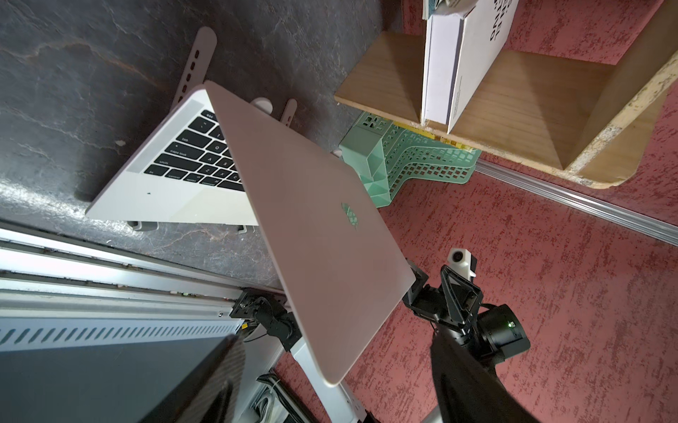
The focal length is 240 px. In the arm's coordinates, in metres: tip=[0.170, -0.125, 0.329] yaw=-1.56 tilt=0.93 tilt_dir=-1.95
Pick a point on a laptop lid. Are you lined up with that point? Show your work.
Laptop lid: pixel (311, 234)
Going straight down, the gripper lands at: (87, 113)
Offset right in the picture ~ 0.056 m
Offset up in the picture ~ -0.042 m
Picture right, in the arm's axes = (cos(yaw), sin(yaw)) = (cos(-1.56), sin(-1.56)) = (0.011, -1.000)
Picture up, in the arm's axes = (-sin(yaw), cos(yaw)) = (1.000, 0.011)
Move = offset right * picture right + offset up * picture up = 0.056 * (0.011, -1.000) + (-0.042) * (1.000, 0.011) = (-0.041, -0.056) m
Target = tip + move = (0.170, -0.125) + (-0.041, -0.056) = (0.129, -0.181) m
Length of the move = sqrt((-0.041)**2 + (-0.056)**2) = 0.069 m
Lined up (within 0.02 m)? 0.069 >= 0.02, so no
